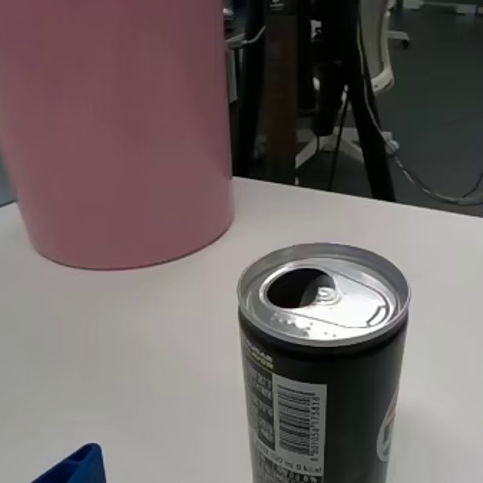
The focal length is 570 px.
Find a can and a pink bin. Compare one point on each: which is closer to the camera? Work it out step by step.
Can: pixel (321, 350), depth ≈ 15.1 cm
Pink bin: pixel (99, 30), depth ≈ 28.3 cm
Compare the depths: 15.1 < 28.3
Answer: can
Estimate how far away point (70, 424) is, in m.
0.258
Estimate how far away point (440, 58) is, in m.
4.480
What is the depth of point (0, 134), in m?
0.328
